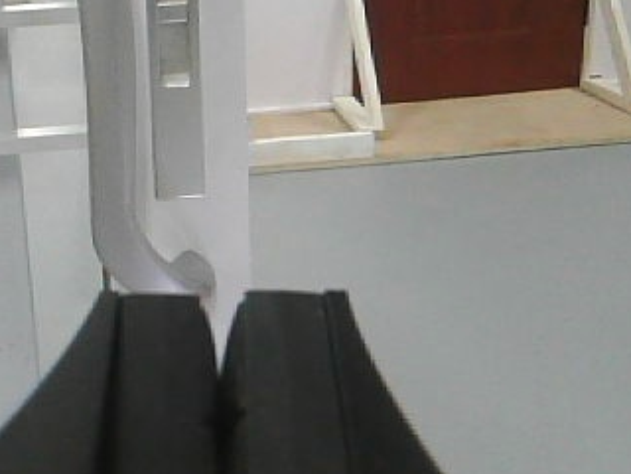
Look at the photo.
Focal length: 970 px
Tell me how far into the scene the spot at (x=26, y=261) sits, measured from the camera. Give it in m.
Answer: about 0.525m
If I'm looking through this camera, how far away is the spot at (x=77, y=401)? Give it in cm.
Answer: about 9.2cm
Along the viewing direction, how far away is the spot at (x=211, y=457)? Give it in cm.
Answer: about 8.8cm
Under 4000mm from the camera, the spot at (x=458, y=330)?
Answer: yes
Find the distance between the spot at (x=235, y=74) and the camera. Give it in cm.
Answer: about 50.1cm
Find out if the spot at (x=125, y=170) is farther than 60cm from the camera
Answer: no
